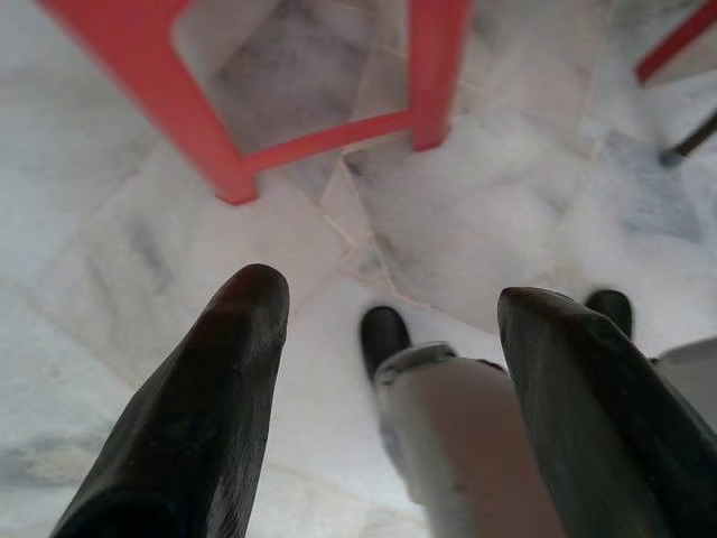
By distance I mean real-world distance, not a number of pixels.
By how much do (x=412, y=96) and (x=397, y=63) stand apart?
0.670 feet

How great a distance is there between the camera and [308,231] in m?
0.66

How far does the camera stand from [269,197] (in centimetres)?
65.7

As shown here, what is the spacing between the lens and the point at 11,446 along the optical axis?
657 millimetres

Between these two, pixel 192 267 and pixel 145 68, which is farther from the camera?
pixel 192 267

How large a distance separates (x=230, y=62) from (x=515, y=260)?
0.50 meters

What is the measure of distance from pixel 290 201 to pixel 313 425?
0.32m

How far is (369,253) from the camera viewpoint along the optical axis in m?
0.66

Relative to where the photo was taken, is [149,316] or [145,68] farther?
[149,316]

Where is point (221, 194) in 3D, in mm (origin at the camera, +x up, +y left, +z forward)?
(96, 192, 615)

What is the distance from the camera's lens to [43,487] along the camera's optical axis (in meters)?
0.66

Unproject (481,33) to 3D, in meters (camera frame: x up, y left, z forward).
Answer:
(0.336, -0.170, 0.660)

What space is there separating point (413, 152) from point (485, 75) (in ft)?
0.50

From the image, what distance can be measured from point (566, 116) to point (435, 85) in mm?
289

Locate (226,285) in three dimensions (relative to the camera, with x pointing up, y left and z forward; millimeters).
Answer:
(-4, 27, 91)

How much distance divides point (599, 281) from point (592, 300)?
0.107ft

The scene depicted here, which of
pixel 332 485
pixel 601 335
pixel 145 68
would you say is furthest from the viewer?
pixel 332 485

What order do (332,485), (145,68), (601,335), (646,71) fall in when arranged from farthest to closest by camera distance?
1. (332,485)
2. (646,71)
3. (145,68)
4. (601,335)

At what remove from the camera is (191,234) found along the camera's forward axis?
2.155 feet

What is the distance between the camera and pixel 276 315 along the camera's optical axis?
9.1 cm

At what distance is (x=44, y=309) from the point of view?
0.66m

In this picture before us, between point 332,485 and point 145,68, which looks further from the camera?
point 332,485

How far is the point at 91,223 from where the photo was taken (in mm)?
659
